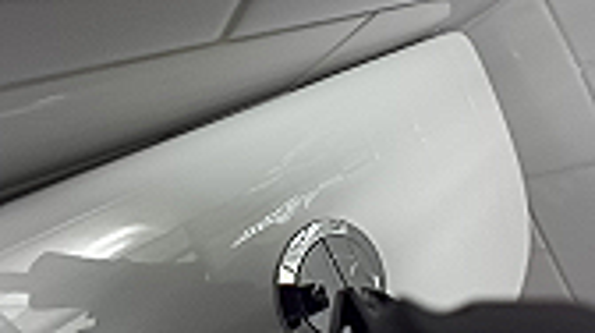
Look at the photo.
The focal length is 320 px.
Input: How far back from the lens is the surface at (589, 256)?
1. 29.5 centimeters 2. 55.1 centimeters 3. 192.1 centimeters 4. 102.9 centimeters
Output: 1
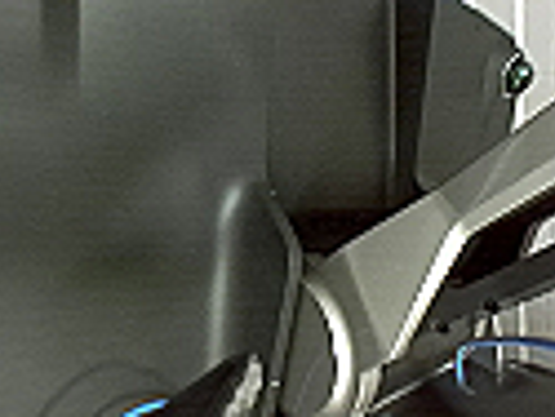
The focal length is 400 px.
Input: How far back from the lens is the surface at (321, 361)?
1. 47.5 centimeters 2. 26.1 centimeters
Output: 2
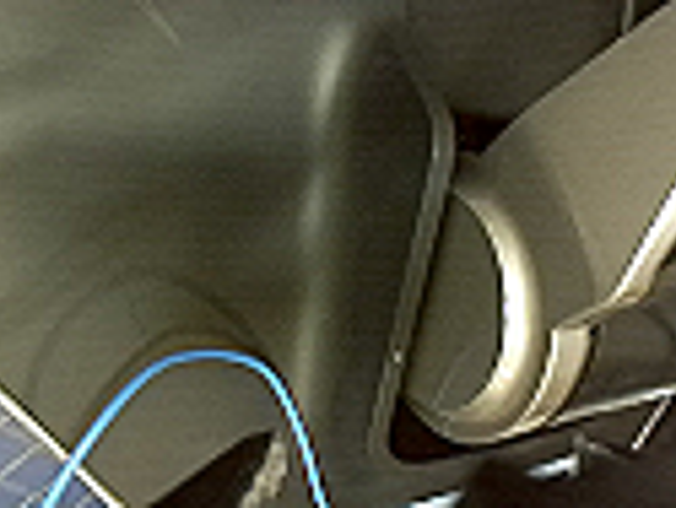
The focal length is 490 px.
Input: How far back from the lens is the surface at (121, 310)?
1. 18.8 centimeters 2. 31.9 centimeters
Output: 1
